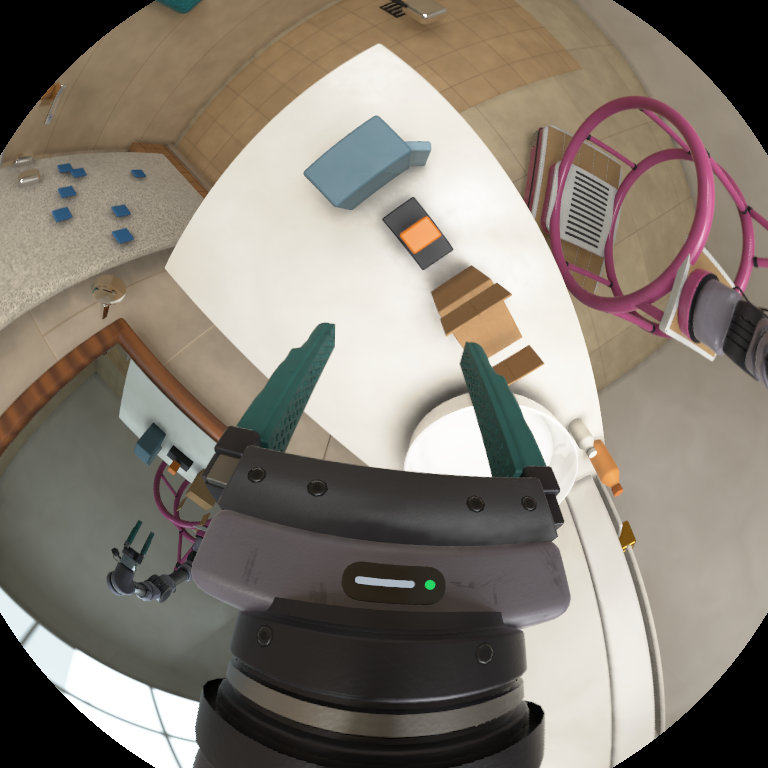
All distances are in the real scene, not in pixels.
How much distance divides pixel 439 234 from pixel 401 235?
0.192 feet

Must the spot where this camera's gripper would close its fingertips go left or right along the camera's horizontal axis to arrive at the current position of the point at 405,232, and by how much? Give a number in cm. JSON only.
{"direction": "right", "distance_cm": 2.3}

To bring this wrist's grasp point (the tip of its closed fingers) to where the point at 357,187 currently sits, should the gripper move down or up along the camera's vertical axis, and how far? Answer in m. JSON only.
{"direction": "up", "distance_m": 0.247}

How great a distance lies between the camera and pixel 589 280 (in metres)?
1.029

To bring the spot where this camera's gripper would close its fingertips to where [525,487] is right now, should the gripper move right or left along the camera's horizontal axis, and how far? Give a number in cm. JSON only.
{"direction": "right", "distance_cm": 2.8}

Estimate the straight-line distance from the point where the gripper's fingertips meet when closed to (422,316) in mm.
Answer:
397

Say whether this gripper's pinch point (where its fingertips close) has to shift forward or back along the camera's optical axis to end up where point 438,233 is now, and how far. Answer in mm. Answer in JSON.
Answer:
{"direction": "forward", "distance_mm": 196}

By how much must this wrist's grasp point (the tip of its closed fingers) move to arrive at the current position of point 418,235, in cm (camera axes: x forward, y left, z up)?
(20.1, -4.3, 20.2)

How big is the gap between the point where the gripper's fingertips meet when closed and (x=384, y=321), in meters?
0.401

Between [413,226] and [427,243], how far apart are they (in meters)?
0.034

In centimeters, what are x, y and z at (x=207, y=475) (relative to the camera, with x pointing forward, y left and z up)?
(6.2, 5.0, -2.6)

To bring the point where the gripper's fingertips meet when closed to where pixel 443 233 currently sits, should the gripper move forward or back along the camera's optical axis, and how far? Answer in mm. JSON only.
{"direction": "forward", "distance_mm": 275}

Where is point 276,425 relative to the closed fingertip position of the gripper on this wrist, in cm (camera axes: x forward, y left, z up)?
(-8.0, 4.6, -3.9)

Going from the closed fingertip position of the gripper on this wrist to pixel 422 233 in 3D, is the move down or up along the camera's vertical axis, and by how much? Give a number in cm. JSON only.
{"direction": "up", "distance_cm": 20.4}

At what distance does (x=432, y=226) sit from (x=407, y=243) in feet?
0.156

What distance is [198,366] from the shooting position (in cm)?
67.1

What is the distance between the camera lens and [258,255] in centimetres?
47.9

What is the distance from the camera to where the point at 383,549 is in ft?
0.150

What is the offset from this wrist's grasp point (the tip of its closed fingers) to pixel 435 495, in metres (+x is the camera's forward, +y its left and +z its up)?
(-0.108, -0.002, -0.051)

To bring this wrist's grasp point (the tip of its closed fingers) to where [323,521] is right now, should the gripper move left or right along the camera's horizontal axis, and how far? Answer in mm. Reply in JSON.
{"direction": "left", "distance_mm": 22}
